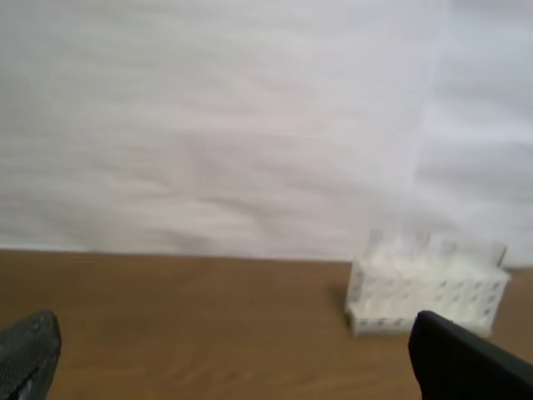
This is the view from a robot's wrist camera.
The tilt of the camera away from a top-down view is 70 deg.
